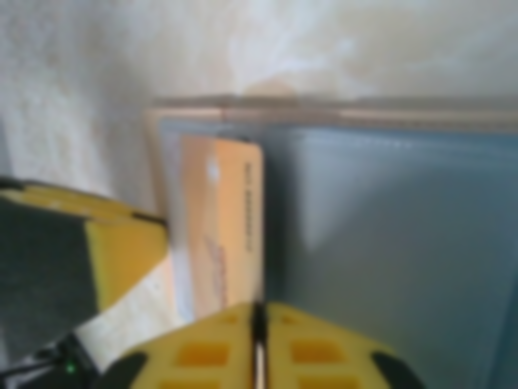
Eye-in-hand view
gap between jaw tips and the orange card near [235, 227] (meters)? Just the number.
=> 0.028
